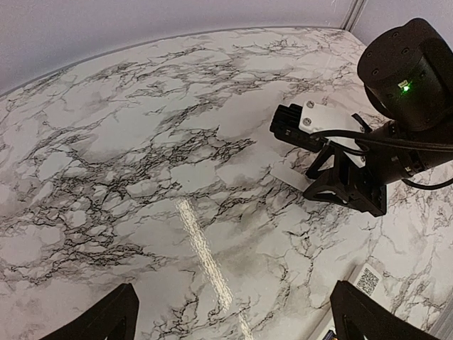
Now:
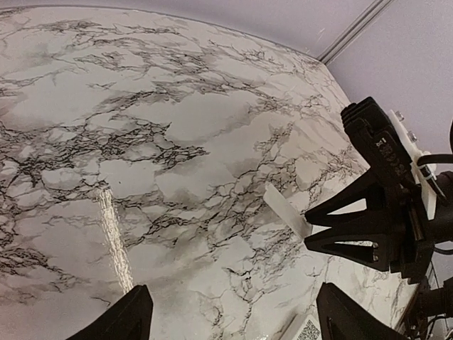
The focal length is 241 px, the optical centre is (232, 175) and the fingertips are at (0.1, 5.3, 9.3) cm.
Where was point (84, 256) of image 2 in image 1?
[170, 241]
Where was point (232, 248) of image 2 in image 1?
[289, 214]
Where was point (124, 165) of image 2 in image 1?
[189, 167]
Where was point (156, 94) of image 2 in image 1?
[201, 106]
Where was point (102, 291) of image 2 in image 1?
[188, 264]
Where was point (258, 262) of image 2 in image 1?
[314, 223]
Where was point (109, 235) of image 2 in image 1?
[188, 221]
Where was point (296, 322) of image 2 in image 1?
[355, 272]
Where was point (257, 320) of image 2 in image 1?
[319, 273]
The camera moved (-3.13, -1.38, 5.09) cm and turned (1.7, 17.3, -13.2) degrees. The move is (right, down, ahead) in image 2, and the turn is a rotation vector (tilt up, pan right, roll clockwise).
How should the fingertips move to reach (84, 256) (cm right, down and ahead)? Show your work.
Same point in image 1: (170, 241)
Lens distortion: too large to triangulate
Depth: about 16.6 cm
Right of the camera: about -12.3 cm
Down from the camera: about 6.8 cm
Offset = (right, down, depth) - fingertips = (-12.3, 6.8, 16.6) - (0.1, 5.3, 9.3) = (-12.4, 1.5, 7.3) cm
Would the fingertips close on that exact spot? no
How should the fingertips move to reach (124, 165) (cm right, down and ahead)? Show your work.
Same point in image 1: (189, 167)
Lens distortion: too large to triangulate
Depth: about 22.2 cm
Right of the camera: about -10.7 cm
Down from the camera: about -1.0 cm
Offset = (right, down, depth) - fingertips = (-10.7, -1.0, 22.2) - (0.1, 5.3, 9.3) = (-10.8, -6.3, 12.9) cm
Would the fingertips close on that exact spot? no
